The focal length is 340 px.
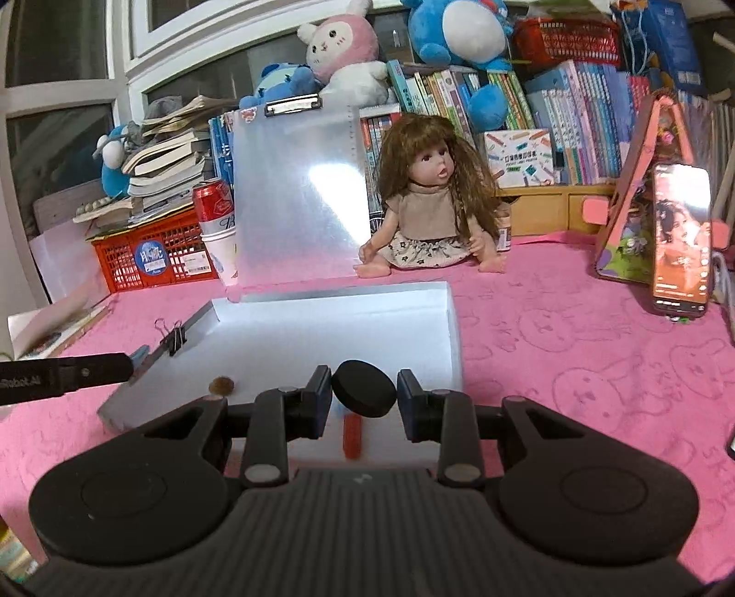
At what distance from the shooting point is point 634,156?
299mm

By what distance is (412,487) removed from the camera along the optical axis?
0.052m

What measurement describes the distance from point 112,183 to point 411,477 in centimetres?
85.1

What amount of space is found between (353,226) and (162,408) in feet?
1.252

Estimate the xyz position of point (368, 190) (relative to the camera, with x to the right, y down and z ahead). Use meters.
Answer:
(0.008, -0.164, 0.536)

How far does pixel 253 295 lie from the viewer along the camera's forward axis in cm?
41.8

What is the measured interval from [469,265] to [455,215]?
76 mm

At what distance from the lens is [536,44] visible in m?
0.450

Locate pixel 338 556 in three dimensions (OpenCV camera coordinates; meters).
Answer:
(-0.003, 0.037, 0.037)

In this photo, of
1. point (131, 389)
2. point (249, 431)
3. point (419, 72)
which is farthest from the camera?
point (419, 72)

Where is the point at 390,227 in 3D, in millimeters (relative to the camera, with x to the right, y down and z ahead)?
(42, -100, 516)

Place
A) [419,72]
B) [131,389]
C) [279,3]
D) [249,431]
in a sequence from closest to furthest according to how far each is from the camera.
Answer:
[249,431] < [131,389] < [419,72] < [279,3]

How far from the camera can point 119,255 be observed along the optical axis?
2.160 ft

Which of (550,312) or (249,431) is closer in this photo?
(249,431)

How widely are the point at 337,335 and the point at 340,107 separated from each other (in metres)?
0.393

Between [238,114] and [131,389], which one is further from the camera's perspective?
[238,114]

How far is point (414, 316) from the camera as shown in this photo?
36.3cm

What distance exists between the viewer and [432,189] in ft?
1.530

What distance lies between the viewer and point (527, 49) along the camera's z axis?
1.606ft

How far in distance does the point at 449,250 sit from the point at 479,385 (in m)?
0.281

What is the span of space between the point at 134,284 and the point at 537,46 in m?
0.993

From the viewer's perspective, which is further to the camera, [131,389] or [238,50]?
[238,50]

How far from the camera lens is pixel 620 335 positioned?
0.268 m
